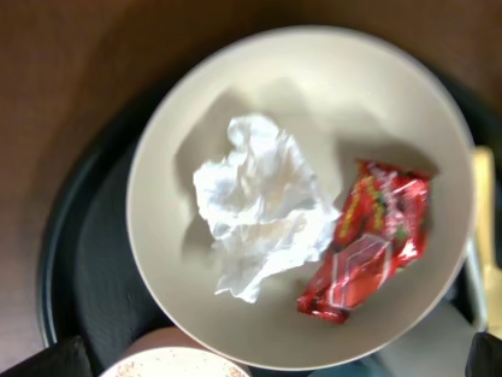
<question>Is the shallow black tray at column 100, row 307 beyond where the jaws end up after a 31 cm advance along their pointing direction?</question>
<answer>no</answer>
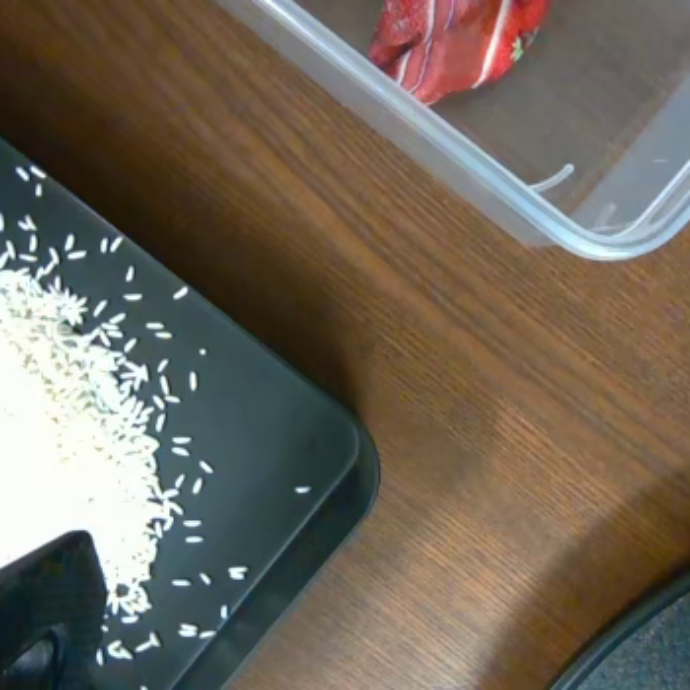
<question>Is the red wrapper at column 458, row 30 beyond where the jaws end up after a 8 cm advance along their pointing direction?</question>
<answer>yes</answer>
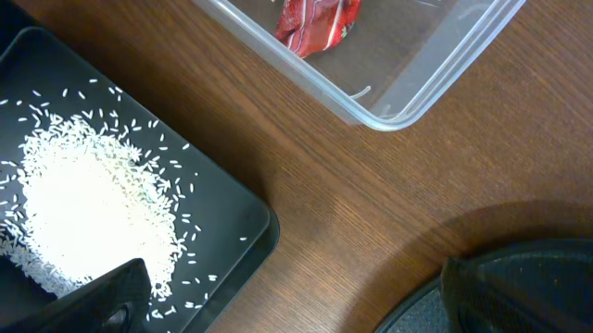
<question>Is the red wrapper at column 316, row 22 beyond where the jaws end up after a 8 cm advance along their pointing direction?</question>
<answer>yes</answer>
